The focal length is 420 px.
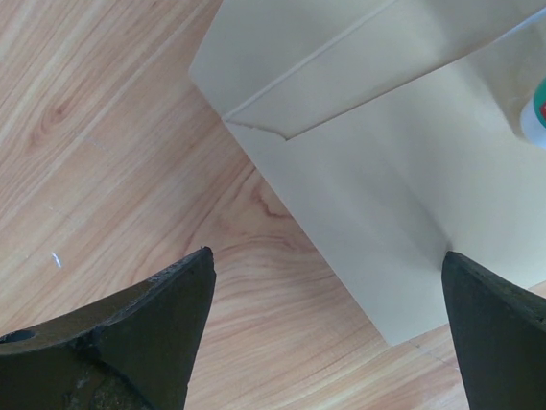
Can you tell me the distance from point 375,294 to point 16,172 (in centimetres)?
14.4

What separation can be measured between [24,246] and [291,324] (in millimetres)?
115

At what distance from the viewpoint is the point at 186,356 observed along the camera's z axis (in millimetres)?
124

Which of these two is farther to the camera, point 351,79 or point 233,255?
point 233,255

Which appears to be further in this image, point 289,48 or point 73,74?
point 73,74

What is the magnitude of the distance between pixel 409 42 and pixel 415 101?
1.7cm

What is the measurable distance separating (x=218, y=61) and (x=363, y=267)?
3.43 inches

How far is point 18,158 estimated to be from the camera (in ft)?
0.554

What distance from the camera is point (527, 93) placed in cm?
11.6

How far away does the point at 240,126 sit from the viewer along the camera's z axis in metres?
0.143

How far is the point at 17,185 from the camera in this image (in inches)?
6.85

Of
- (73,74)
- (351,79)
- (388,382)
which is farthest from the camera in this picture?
(388,382)

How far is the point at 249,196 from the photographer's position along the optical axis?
0.153 metres

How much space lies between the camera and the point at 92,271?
183mm

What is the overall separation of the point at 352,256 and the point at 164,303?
0.236 feet

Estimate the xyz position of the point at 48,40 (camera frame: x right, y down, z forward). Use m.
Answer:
(-0.073, -0.054, 0.148)

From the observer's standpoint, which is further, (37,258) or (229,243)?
(37,258)

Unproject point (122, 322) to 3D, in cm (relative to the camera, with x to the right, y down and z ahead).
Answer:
(-3.0, 2.4, 8.8)

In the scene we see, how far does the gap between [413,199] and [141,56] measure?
0.332 ft

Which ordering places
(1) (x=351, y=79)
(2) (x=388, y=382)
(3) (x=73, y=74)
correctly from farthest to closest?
(2) (x=388, y=382)
(3) (x=73, y=74)
(1) (x=351, y=79)

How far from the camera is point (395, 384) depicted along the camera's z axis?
6.77 inches

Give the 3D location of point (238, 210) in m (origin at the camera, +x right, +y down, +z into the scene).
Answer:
(-0.012, 0.002, 0.156)

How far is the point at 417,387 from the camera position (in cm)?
17.0
